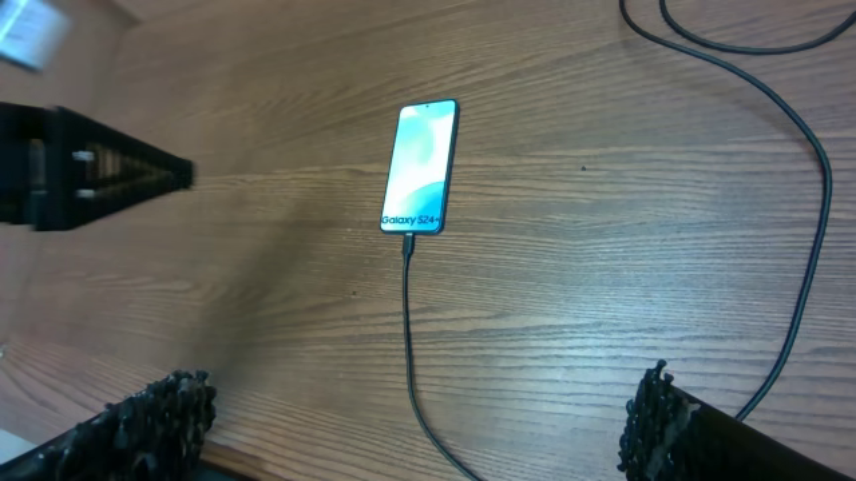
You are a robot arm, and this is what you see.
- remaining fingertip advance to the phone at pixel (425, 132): 42.7 centimeters
